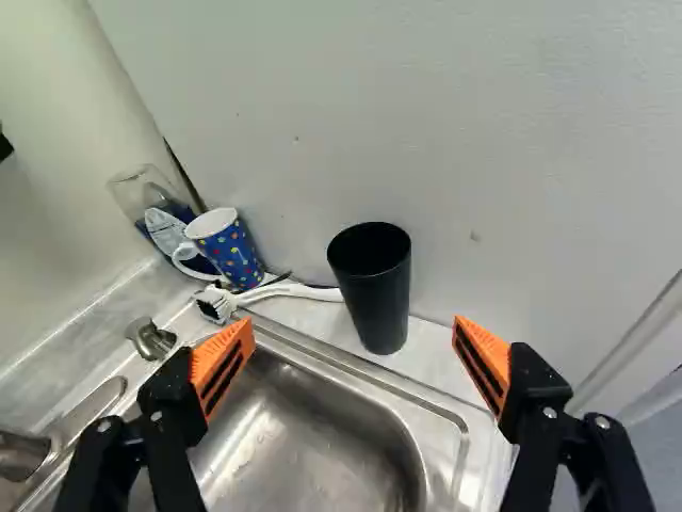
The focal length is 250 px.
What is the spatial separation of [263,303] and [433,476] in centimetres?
35.1

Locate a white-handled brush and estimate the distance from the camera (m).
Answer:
[282, 291], 0.457 m

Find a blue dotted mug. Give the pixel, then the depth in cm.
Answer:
(230, 251), 42.8 cm

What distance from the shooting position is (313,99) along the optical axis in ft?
0.80

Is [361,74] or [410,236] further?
[410,236]

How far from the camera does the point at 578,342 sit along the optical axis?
27.7cm

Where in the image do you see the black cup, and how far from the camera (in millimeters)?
(376, 293), 251 millimeters

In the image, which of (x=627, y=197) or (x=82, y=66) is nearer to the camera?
(x=627, y=197)

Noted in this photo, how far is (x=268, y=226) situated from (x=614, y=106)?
0.41 meters

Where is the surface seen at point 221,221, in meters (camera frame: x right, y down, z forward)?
(-0.219, -0.075, 0.427)

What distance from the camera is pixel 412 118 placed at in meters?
0.21

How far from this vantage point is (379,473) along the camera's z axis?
15.89 inches

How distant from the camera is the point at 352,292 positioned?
0.26m

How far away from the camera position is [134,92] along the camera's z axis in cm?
40.2

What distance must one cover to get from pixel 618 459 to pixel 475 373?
6.7 centimetres

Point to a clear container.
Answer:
(155, 208)

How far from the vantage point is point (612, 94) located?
15.0 cm

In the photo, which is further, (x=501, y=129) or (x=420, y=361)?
(x=420, y=361)

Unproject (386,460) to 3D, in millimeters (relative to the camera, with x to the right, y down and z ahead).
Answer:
(56, 311, 404)

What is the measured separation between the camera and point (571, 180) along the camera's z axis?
0.616 feet

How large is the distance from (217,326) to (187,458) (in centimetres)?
39.4
